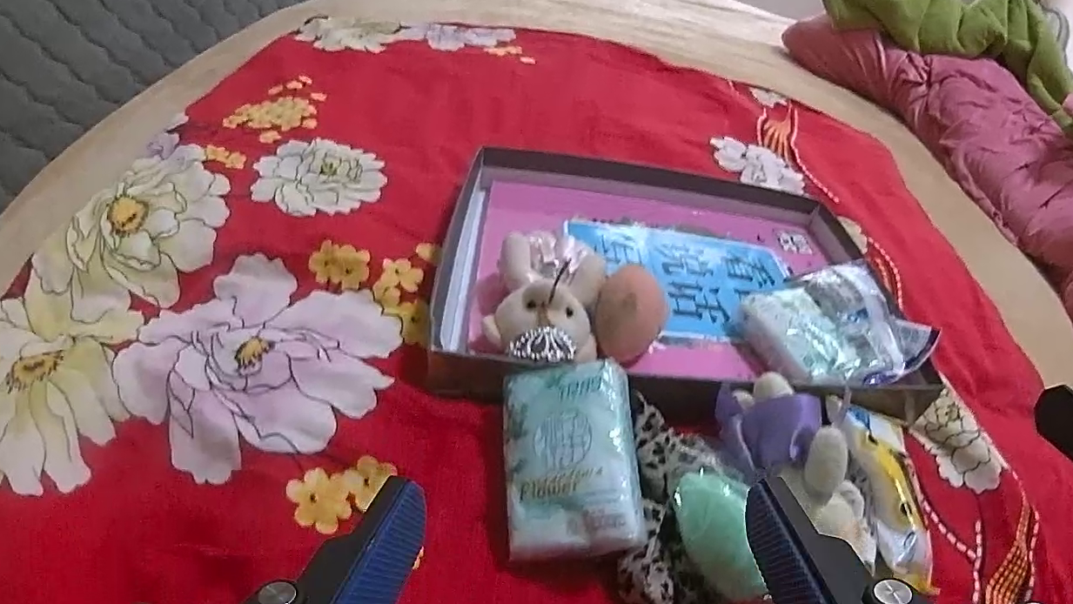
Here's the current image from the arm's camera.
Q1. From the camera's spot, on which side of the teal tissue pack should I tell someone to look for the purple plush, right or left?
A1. right

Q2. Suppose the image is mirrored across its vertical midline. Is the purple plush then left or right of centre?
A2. left

